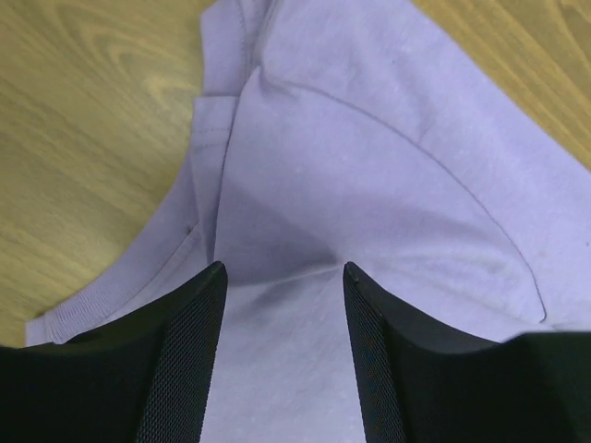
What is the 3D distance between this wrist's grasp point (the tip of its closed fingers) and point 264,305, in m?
0.044

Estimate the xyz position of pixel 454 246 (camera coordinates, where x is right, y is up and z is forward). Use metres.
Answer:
(0.086, -0.011, 0.198)

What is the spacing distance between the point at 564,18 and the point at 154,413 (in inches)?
10.48

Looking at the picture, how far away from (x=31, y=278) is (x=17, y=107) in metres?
0.075

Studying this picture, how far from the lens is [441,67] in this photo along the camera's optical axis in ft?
0.579

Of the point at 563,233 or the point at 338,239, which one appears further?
the point at 563,233

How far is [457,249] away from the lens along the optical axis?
0.199 metres

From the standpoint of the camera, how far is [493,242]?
7.98 inches

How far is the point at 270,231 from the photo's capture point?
17.7 cm

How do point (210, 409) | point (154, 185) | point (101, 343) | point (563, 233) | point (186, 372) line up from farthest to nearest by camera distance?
point (563, 233)
point (210, 409)
point (154, 185)
point (186, 372)
point (101, 343)

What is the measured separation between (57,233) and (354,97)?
0.488ft

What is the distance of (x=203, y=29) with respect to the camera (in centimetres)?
15.2

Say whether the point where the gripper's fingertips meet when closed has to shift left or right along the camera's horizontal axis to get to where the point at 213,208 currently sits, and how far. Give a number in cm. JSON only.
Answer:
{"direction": "left", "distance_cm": 3.3}

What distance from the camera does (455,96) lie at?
182mm

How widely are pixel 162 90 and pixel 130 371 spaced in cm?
13.3

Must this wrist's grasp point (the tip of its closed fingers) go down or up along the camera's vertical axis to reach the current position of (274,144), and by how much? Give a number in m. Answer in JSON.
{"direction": "up", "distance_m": 0.056}

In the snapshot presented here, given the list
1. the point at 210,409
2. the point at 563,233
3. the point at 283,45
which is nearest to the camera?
the point at 283,45

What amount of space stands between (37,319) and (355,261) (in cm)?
15.3

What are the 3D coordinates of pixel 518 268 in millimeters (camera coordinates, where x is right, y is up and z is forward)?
(131, -25, 212)

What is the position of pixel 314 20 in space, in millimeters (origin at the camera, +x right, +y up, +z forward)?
(7, 86, 149)

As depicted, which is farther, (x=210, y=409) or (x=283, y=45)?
(x=210, y=409)

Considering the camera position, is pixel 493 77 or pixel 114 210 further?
pixel 493 77

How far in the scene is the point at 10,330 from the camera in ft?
0.540

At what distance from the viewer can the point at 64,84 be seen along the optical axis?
153 mm

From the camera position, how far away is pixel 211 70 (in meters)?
0.157

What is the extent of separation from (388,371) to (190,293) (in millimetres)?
61

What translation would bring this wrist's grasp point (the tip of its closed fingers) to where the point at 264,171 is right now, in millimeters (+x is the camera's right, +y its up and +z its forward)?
(-9, 44, 18)
